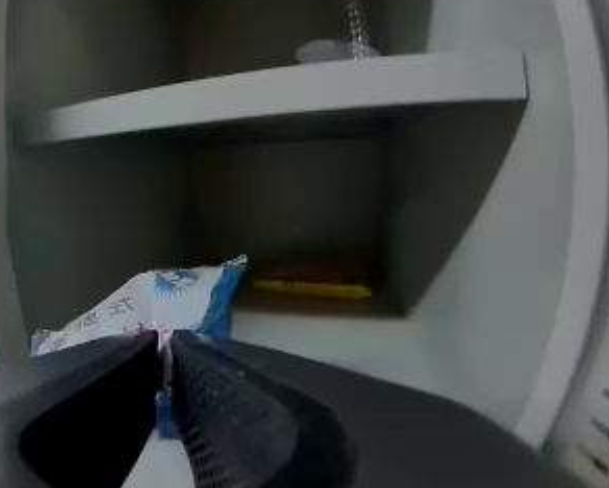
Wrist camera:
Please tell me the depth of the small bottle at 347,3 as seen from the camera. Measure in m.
0.322 m.
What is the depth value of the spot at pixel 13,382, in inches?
About 2.0 in from the camera.
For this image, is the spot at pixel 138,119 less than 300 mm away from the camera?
Yes
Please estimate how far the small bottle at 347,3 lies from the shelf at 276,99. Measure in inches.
About 11.5 in.
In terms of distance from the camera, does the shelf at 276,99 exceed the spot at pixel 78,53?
No
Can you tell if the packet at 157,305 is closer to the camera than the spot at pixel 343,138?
Yes
